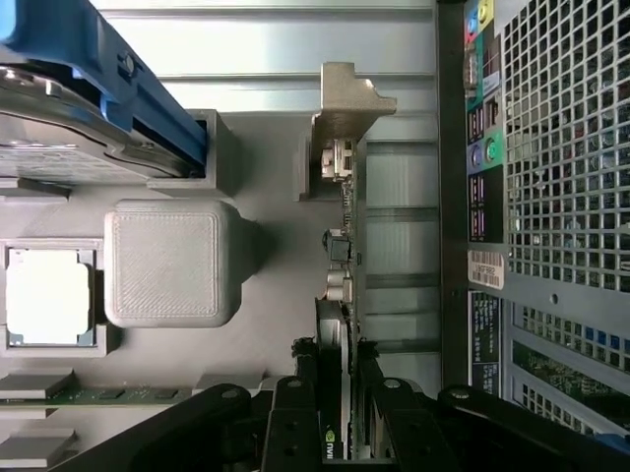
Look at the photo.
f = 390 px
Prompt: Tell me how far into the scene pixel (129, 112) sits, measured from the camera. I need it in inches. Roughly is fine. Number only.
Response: 4

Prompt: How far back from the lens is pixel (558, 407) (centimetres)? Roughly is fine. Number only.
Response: 17

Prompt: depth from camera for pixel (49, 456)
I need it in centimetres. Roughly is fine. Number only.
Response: 20

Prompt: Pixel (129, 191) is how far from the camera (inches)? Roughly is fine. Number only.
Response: 9

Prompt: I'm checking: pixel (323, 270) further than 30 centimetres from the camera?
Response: nope

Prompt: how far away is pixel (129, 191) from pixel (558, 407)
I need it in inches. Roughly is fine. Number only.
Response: 10

